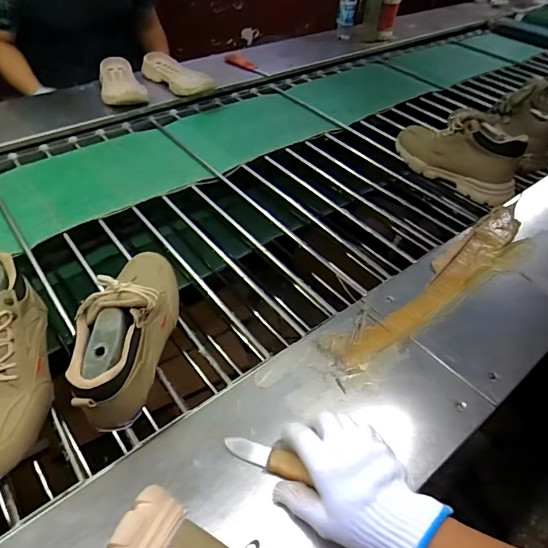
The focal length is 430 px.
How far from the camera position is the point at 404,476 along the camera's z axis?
16.76 inches

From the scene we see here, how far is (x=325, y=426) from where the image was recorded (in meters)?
0.45

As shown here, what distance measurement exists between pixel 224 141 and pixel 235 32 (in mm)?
1898

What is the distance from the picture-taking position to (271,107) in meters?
1.21

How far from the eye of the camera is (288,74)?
1.38 m

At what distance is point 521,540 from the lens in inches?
41.57

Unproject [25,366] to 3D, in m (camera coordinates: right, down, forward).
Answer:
(-0.310, 0.116, 0.535)

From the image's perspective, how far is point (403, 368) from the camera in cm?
59.1

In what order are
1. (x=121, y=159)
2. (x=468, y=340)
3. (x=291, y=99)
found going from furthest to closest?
(x=291, y=99)
(x=121, y=159)
(x=468, y=340)

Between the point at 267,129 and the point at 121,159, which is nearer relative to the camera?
the point at 121,159

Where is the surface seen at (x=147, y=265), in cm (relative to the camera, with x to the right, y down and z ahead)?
(-19.6, -1.3, 66.4)

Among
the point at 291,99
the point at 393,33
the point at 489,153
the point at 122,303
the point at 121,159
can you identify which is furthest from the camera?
the point at 393,33

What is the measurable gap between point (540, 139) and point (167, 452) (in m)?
0.99

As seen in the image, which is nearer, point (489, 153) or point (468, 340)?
point (468, 340)

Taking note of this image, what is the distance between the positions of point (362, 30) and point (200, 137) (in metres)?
0.87

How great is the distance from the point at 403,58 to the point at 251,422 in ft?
4.76

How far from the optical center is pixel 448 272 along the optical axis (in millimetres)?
716

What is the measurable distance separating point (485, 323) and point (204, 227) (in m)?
0.94

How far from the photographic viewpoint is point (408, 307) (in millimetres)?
663

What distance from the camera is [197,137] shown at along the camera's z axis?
1.09 m

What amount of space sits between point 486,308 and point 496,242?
0.573 feet

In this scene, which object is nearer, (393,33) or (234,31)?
(393,33)

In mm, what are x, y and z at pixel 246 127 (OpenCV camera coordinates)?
(-73, -388, 1136)
